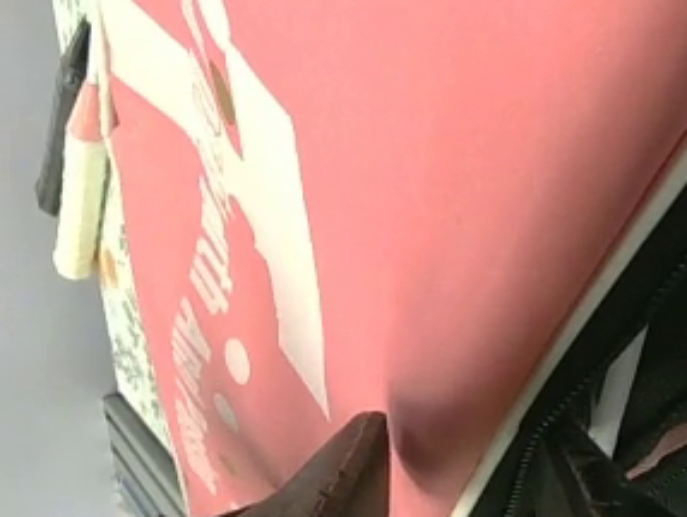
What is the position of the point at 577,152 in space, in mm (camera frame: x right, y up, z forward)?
(26, 12, 104)

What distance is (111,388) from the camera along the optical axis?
30.79 inches

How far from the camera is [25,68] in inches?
27.04

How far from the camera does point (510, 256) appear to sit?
118 millimetres

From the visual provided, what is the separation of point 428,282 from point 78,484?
715mm

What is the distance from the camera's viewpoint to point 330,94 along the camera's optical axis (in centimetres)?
14.7

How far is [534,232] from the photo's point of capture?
0.113m

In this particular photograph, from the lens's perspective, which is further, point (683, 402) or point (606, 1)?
point (683, 402)

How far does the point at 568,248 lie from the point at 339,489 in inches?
1.53

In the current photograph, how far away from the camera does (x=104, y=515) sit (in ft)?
2.648

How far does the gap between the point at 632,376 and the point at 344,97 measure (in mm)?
59

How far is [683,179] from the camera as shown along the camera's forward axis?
96mm

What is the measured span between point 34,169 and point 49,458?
0.231 metres

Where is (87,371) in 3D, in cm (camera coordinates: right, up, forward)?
(-19.9, -9.0, 76.8)

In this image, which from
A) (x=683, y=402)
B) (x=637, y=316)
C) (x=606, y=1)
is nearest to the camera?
(x=606, y=1)

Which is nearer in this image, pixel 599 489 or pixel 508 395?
pixel 599 489

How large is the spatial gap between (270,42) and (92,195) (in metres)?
0.479

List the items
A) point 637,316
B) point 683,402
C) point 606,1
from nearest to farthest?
1. point 606,1
2. point 637,316
3. point 683,402

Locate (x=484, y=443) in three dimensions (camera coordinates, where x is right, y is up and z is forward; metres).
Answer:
(0.021, -0.027, 0.137)

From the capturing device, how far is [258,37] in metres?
0.163

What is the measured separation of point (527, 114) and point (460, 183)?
1.7cm

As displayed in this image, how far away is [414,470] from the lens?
157mm

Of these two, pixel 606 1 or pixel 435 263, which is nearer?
pixel 606 1
